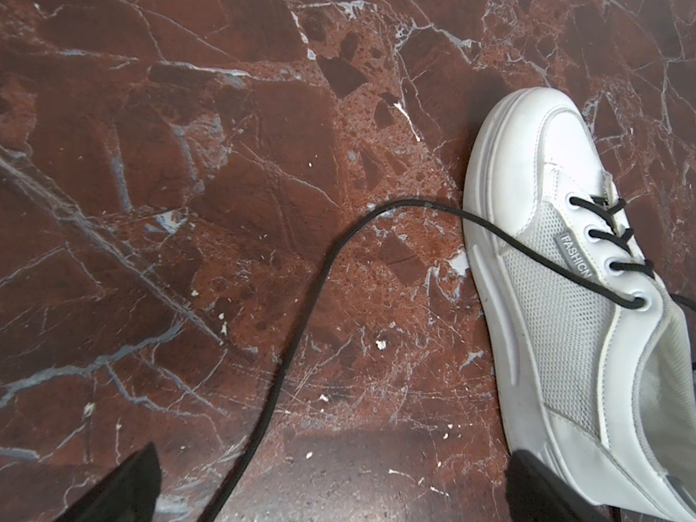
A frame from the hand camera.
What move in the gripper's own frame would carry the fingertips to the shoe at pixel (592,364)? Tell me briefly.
It's 13.7cm right, 3.9cm down and 8.3cm forward in the gripper's frame.
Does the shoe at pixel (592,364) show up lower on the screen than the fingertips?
No.
